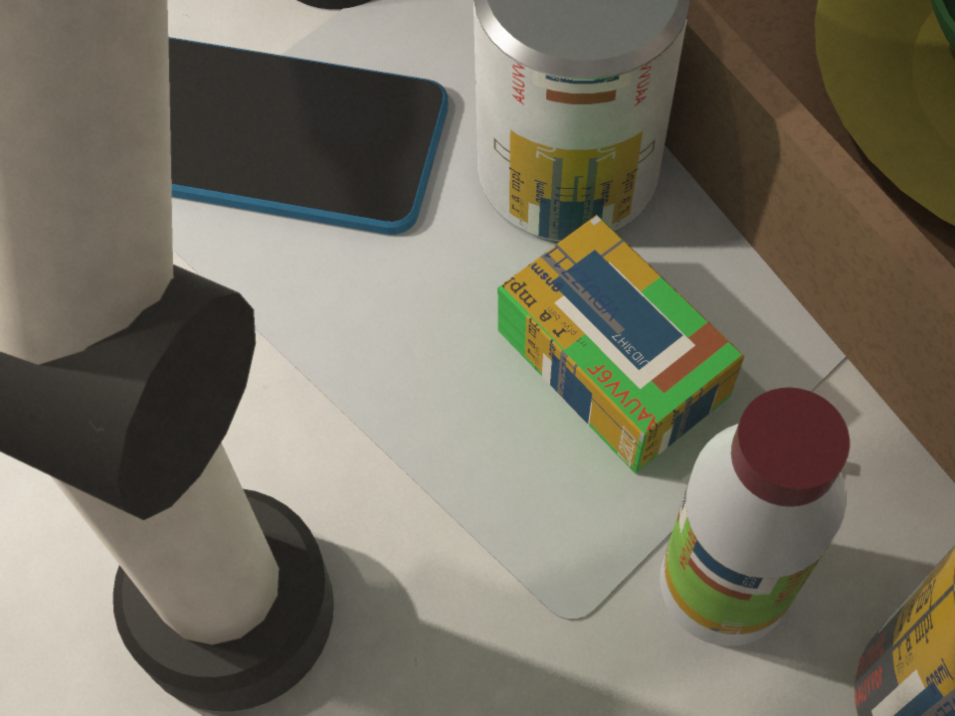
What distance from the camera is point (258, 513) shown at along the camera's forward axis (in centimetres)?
45.9

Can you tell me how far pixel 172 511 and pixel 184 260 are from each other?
0.22m

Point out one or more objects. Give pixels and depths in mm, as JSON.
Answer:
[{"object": "phone", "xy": [301, 136], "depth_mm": 560}, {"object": "box", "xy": [617, 342], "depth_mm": 485}]

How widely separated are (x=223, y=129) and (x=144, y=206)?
31.2 cm

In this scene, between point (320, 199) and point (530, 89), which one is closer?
point (530, 89)

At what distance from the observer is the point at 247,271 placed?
541 mm

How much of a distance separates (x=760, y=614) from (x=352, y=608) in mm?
141

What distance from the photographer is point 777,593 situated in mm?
419

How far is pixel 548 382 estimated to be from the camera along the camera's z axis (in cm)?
51.5

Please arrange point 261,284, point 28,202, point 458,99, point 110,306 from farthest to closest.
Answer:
1. point 458,99
2. point 261,284
3. point 110,306
4. point 28,202

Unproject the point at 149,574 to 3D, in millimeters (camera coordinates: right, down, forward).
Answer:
(-91, 60, 377)

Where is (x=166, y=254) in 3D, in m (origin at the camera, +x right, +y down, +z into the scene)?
(-0.063, -0.021, 0.278)

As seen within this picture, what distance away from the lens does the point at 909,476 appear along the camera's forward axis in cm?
49.9

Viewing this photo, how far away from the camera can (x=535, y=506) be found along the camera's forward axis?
0.49 metres

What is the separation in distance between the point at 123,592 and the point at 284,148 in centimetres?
20.0

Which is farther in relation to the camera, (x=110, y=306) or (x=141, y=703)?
(x=141, y=703)

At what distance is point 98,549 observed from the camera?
49.1 centimetres

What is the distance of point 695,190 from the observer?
1.822 ft
